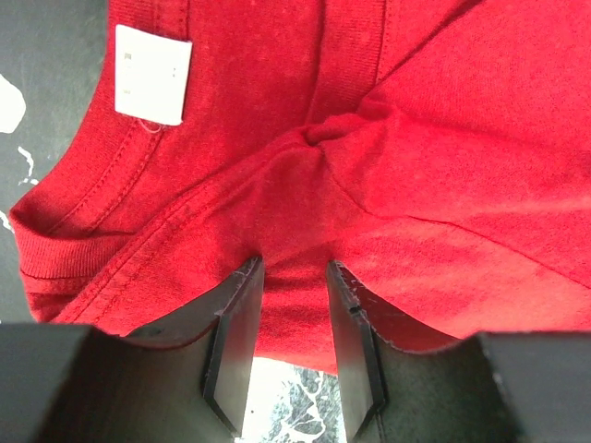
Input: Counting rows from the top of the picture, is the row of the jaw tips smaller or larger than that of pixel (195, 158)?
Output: larger
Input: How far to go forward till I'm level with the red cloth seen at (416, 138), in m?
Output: 0.021 meters
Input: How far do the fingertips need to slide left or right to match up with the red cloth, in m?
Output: right 0.043 meters
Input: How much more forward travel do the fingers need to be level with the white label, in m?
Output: 0.025 meters
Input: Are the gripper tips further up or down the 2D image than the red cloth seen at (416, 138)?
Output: down
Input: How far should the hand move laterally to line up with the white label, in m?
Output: left 0.043 meters
